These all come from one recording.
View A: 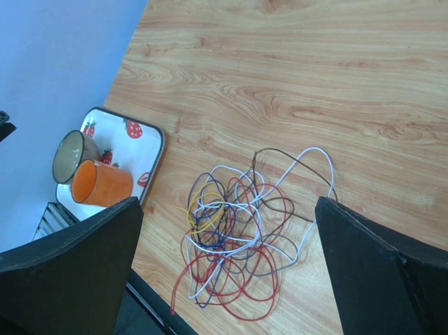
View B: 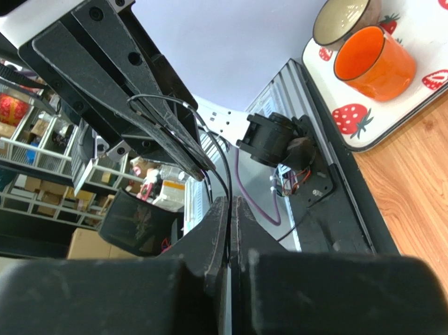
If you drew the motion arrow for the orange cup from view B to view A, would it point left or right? left
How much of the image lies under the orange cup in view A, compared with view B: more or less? less
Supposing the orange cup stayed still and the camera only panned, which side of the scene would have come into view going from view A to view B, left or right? left
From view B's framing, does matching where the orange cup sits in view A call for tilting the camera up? yes
